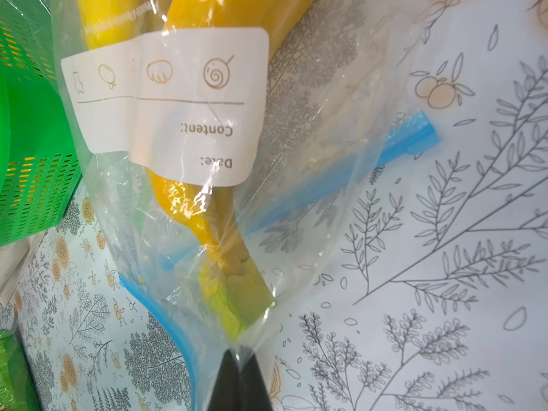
farther item, point (x=168, y=87) vs point (x=464, y=110) - point (x=464, y=110)
point (x=176, y=62)/point (x=309, y=394) farther from lens - point (x=309, y=394)
depth at point (x=91, y=236) - 31.2 centimetres
camera range to point (x=417, y=37) - 13.8 centimetres
point (x=538, y=71) z-depth - 12.2 centimetres
distance from point (x=538, y=71) to point (x=464, y=110) - 2.4 centimetres
